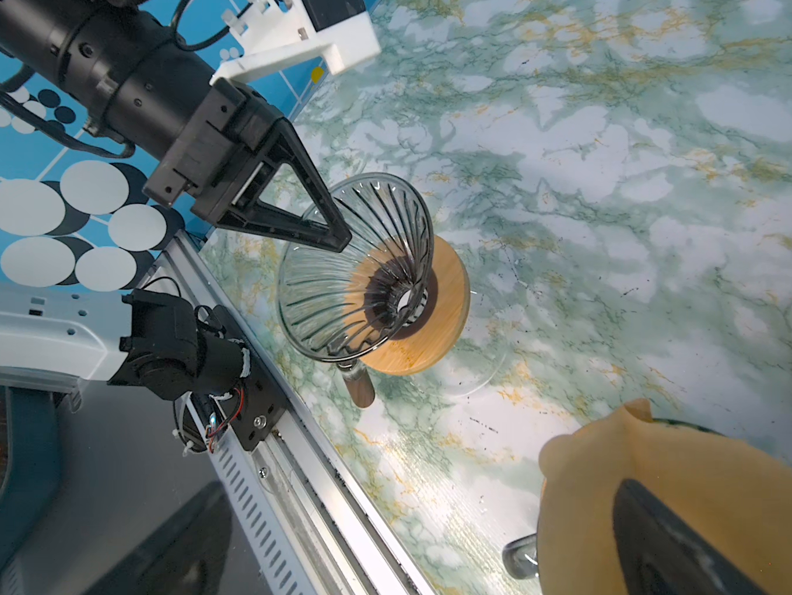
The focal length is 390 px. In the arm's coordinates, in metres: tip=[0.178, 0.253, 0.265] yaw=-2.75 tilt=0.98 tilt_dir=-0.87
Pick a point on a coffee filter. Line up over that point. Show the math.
Coffee filter: at (592, 470)
Spot straight below the gripper: (554, 484)
Offset right in the image ≈ 0.038 m
Offset up in the image ≈ 0.007 m
Image right, in the arm's axes = (cos(yaw), sin(yaw)) = (cos(-2.75), sin(-2.75)) = (-0.924, -0.382)
Image up, in the arm's axes = (-sin(yaw), cos(yaw)) = (0.382, -0.924)
Move = offset right × image right + offset up × image up = 0.038 × (-0.924, -0.382) + 0.007 × (0.382, -0.924) = (-0.032, -0.021) m
Goal = tip + move = (0.178, 0.253) + (-0.032, -0.021) = (0.146, 0.232) m
Distance to move = √((-0.032)² + (-0.021)²) = 0.038 m
Lined up before moving (within 0.02 m)? 0.038 ≥ 0.02, so no
